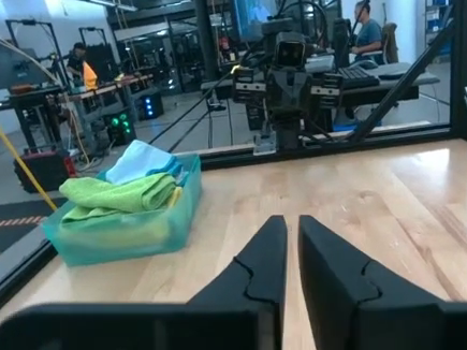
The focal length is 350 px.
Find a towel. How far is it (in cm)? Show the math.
Location: (101, 198)
Opposite edges: (70, 200), (173, 189)
Apparent span = sqrt((173 - 70)^2 + (200 - 189)^2) = 104 px
True span ≈ 14.1 cm
Depth = focal length * true span / apparent span = 350 * 14.1 / 104 = 47.5 cm
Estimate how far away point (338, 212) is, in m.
0.507
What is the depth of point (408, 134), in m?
0.739
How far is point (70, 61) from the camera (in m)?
3.842
